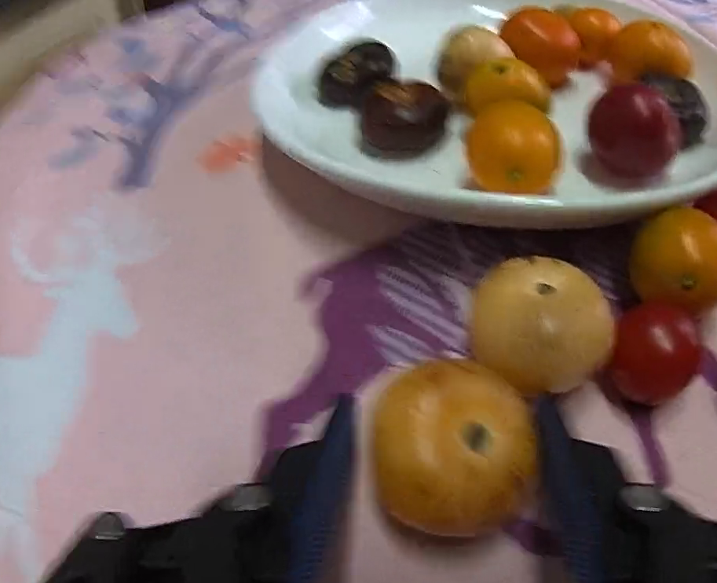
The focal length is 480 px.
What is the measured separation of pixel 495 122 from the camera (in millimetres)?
155

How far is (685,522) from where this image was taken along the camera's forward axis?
61 millimetres

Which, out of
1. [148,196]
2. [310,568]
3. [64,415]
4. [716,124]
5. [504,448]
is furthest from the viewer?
[148,196]

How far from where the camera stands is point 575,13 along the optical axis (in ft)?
0.742

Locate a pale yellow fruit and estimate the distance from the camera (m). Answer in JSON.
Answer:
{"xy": [541, 325], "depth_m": 0.113}

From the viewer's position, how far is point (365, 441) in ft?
0.444

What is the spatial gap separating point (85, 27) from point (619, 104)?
1.186 m

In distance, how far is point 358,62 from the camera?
0.228 meters

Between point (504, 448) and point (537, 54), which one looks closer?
point (504, 448)

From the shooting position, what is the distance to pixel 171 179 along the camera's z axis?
0.239 meters

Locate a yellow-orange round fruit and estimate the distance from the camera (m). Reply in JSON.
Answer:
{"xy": [455, 459], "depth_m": 0.099}

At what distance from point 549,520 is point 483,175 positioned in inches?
4.41

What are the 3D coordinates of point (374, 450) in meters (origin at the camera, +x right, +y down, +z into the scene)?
(0.003, 0.037, 0.110)

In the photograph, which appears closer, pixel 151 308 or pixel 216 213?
pixel 151 308

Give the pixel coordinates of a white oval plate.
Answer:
(301, 125)

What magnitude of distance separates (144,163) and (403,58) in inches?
6.52

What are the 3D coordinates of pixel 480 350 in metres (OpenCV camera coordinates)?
(0.031, 0.015, 0.122)

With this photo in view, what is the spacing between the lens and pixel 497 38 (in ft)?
0.653

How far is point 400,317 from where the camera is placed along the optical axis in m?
0.161

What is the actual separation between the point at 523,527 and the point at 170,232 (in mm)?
187
